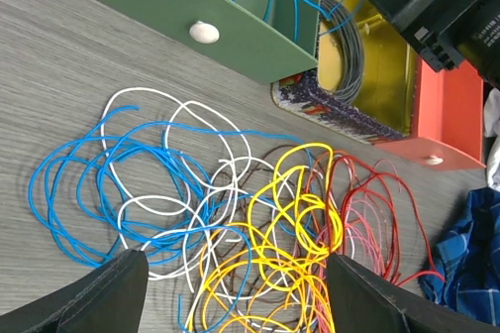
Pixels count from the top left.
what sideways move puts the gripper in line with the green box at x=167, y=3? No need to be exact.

Approximately 0.05 m to the left.

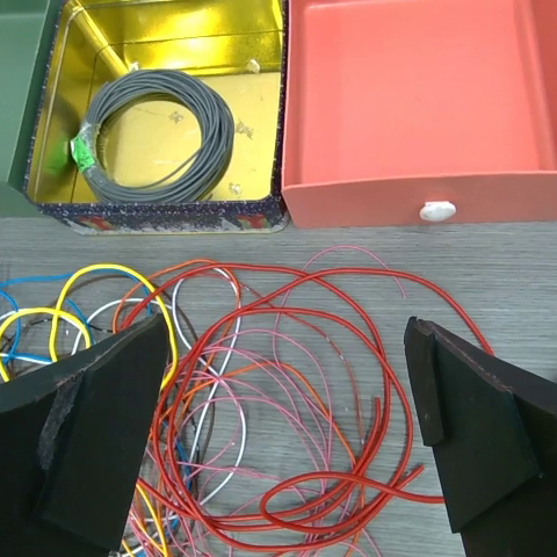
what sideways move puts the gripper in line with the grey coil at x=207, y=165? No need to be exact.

Approximately 0.06 m to the left.

